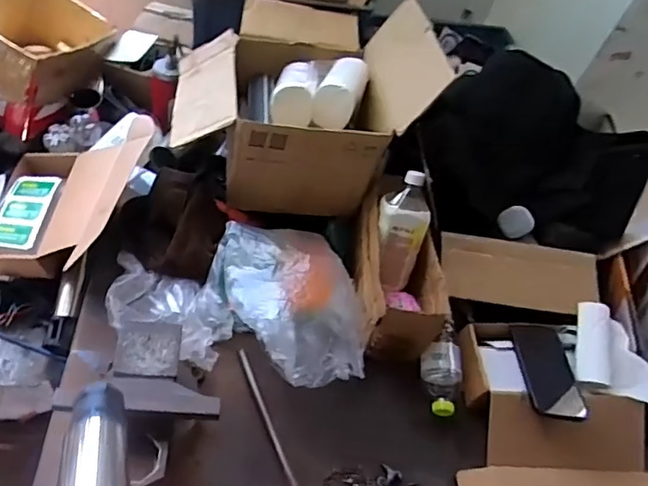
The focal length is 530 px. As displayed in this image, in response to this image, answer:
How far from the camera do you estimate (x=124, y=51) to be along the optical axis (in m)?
1.24

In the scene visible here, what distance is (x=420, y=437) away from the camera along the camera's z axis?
0.89 m

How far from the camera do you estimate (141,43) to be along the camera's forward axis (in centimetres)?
127.5

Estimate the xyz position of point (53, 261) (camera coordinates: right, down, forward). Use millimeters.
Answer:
(-503, 32, 908)

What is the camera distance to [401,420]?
0.90 meters

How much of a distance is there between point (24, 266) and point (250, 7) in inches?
27.95

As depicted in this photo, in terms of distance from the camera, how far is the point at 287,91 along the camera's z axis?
981 mm

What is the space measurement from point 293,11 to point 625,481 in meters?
1.05

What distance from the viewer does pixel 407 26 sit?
3.333 ft

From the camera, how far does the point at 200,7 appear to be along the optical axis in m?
1.15

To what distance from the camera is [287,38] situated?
109.4 cm

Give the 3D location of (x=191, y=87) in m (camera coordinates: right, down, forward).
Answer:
(-0.260, -0.302, 1.007)

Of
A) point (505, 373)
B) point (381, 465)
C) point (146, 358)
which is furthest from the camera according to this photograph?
point (505, 373)

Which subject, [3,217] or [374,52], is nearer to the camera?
[3,217]

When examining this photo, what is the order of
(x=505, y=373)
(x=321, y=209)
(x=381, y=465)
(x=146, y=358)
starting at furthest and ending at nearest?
(x=321, y=209) > (x=505, y=373) > (x=381, y=465) > (x=146, y=358)

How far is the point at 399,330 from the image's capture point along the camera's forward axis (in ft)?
2.91

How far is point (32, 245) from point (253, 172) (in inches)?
17.26

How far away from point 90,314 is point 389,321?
0.51 metres

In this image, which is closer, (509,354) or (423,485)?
(423,485)

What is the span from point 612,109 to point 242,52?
0.93m

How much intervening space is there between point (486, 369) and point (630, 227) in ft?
1.30

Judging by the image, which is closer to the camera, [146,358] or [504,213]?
[146,358]

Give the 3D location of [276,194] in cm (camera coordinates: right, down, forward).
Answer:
(-9.3, -9.0, 98.6)
